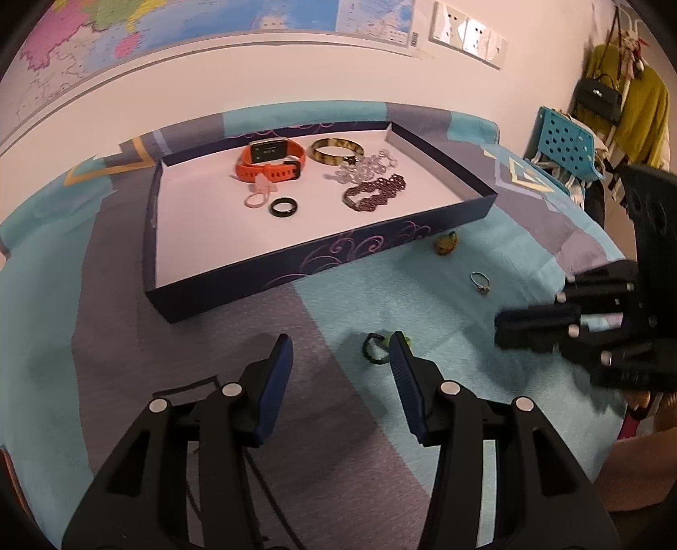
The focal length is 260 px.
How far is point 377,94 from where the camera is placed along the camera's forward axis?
34.9 centimetres

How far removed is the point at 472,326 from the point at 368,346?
0.074 m

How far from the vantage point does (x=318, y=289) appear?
16.1 centimetres

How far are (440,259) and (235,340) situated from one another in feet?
0.507

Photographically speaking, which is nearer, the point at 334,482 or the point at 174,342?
the point at 334,482

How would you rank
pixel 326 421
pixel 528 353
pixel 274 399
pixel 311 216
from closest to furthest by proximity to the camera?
pixel 274 399 → pixel 326 421 → pixel 528 353 → pixel 311 216

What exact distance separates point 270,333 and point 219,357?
3.2 centimetres

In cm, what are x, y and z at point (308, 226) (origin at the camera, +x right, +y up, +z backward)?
(-2.4, 3.5, -19.5)

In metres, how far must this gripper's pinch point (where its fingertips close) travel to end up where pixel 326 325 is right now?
0.018

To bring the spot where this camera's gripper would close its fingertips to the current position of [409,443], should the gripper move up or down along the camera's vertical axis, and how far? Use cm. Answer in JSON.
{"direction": "down", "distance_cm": 5.0}

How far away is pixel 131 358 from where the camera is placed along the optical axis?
110 mm

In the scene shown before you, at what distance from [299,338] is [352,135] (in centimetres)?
27.1

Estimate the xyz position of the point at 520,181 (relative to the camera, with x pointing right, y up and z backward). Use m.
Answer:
(0.296, 0.150, -0.332)

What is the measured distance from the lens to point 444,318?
15.7 centimetres

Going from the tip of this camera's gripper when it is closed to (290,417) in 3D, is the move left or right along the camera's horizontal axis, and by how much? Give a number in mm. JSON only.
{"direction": "left", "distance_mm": 23}

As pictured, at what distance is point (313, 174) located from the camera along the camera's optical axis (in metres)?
0.244

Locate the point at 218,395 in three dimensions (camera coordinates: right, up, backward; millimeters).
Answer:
(-39, -40, -71)

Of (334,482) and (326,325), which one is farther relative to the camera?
(326,325)

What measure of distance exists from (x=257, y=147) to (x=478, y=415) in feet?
0.910

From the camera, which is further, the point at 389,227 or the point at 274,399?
the point at 389,227

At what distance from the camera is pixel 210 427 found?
0.057 metres

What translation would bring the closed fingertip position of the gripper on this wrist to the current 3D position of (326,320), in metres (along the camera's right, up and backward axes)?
(-0.008, 0.007, -0.017)

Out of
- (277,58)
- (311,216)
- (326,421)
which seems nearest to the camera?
(326,421)

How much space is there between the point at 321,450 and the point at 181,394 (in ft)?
0.250

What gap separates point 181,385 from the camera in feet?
0.358

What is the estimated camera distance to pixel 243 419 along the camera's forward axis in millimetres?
66

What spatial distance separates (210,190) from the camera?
8.43 inches
